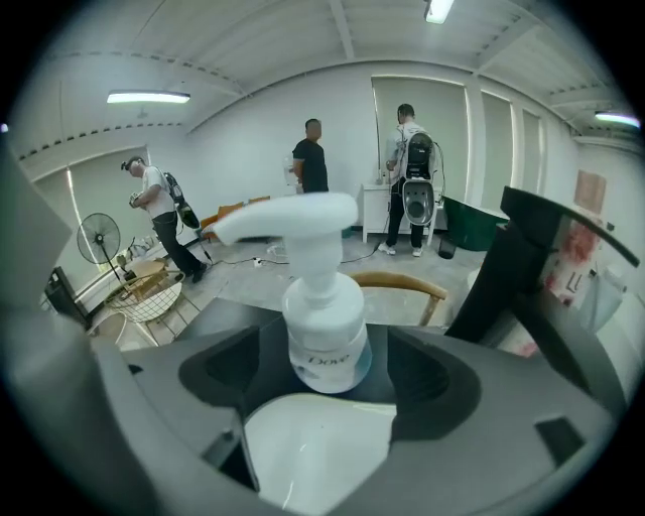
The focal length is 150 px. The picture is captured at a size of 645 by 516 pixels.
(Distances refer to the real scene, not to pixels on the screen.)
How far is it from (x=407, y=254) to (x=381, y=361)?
71.40 inches

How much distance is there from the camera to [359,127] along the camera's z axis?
1.774 meters

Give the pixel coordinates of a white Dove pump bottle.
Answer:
(326, 343)

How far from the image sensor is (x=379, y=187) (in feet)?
5.515

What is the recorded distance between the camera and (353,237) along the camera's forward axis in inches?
89.93

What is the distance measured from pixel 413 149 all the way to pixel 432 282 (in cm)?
122.2

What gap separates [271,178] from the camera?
2.418 metres

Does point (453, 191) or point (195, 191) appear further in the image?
point (195, 191)

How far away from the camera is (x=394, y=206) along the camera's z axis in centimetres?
148.3

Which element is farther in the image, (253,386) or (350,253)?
(350,253)

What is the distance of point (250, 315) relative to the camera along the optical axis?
0.729ft

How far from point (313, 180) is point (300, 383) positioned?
184.0 centimetres

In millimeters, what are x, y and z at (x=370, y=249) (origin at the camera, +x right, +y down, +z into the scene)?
(610, -91, 1899)

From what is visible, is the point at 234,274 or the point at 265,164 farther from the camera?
the point at 265,164

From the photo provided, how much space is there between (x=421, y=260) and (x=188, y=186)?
4934 mm

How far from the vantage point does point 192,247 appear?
2758 mm

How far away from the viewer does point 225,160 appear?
2.401m

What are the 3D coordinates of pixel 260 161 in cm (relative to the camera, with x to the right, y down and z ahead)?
(-108.5, -165.7, 230.4)
